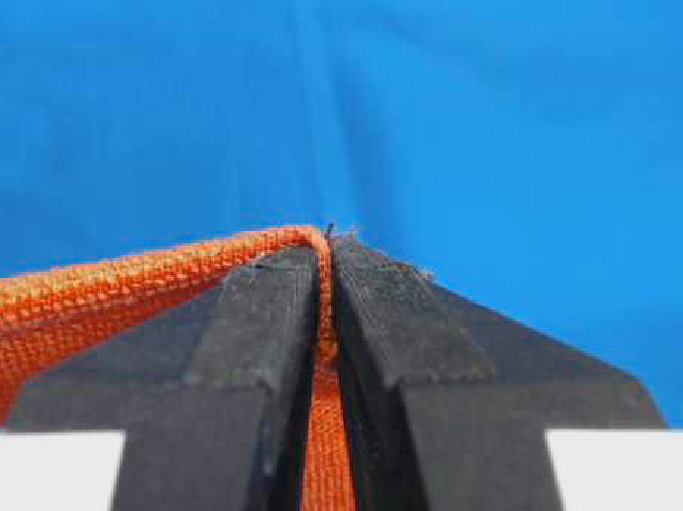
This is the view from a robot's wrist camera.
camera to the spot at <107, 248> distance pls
33.4 cm
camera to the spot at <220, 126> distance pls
36.1 cm
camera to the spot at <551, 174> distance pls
35.5 cm
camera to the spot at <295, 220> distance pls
34.2 cm
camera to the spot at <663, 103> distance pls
37.2 cm
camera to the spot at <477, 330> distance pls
9.7 cm
